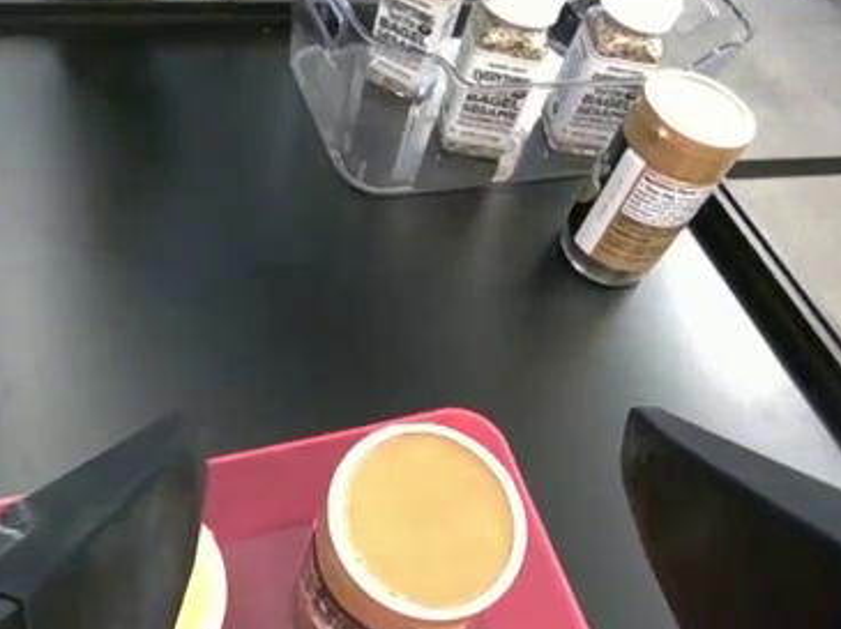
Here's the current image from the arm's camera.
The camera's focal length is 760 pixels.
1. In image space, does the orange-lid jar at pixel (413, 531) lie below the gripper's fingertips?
Yes.
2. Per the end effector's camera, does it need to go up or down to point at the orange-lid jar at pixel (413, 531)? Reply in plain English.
To point right at the orange-lid jar at pixel (413, 531), the image-frame shift for the gripper is down.
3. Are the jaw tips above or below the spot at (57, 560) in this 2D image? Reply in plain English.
The jaw tips appear above the spot at (57, 560) in the 2D image.
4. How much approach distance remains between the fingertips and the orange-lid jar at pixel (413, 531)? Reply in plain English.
Along the tool axis, the orange-lid jar at pixel (413, 531) sits beyond the tool tip by 0.080 m.
